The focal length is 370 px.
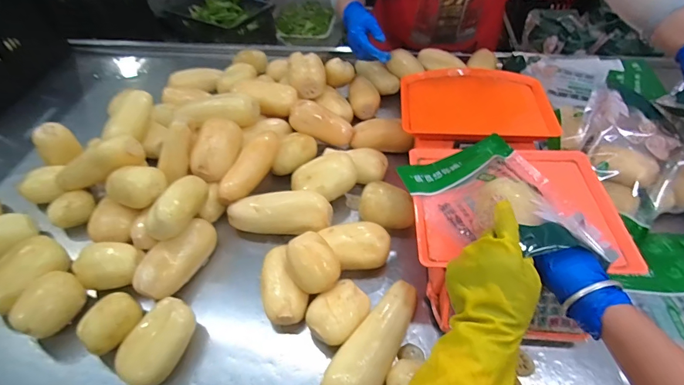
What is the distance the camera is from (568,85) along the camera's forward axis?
2.916 feet

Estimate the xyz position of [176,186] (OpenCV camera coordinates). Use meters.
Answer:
(-0.273, -0.009, 0.614)

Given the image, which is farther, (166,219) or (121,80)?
(121,80)

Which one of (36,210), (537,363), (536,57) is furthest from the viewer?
(536,57)

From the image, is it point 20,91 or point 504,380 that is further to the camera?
point 20,91

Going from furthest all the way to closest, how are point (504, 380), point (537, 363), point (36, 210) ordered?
point (36, 210) → point (537, 363) → point (504, 380)

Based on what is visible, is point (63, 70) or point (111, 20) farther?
point (111, 20)

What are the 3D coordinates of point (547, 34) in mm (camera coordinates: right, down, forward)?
(550, -424, 999)

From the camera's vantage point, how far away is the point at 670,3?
68.0cm

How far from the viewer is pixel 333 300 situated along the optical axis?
54.8 centimetres

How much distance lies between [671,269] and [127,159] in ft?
3.046

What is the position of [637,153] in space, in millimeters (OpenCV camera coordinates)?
(492, -65, 619)

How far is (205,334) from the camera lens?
57.4 cm

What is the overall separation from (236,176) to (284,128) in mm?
193

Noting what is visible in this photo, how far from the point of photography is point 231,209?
662mm

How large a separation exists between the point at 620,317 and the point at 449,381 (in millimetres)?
175

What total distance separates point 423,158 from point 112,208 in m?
0.547

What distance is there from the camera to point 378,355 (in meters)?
0.495

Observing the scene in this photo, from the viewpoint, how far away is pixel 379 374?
1.609ft

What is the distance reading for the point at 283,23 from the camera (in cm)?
210.4

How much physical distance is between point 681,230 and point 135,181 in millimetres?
979

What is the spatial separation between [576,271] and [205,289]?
1.766 feet

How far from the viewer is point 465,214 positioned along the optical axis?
1.836 ft
